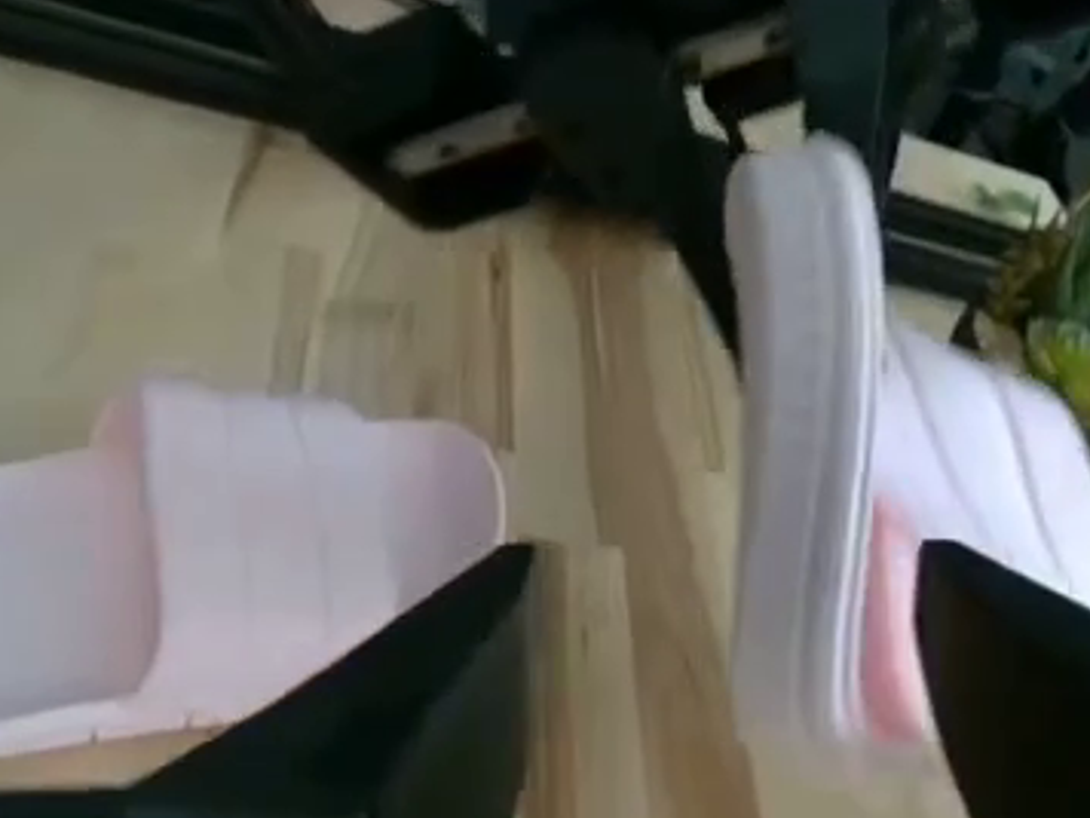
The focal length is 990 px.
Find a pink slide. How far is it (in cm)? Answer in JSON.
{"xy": [99, 592], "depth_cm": 29.3}
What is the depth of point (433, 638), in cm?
7.9
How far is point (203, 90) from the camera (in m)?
0.474
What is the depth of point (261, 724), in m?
0.065
